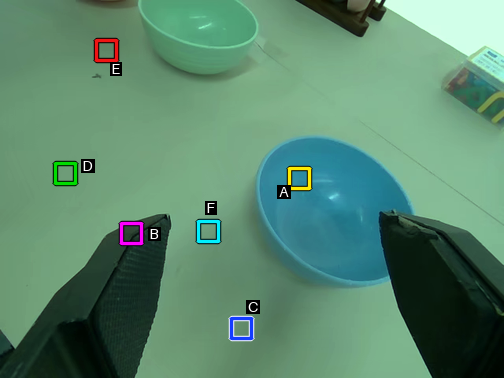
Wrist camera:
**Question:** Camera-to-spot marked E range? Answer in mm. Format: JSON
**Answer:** {"answer_mm": 345}

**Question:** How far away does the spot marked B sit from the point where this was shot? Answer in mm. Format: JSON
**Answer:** {"answer_mm": 79}

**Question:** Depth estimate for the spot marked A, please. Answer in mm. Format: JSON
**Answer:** {"answer_mm": 282}

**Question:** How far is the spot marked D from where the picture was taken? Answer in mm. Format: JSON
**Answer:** {"answer_mm": 248}

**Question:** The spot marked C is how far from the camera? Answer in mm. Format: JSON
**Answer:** {"answer_mm": 214}

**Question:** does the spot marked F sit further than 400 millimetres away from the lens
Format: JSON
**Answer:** {"answer": false}

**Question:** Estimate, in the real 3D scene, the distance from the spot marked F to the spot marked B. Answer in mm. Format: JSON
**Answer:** {"answer_mm": 174}

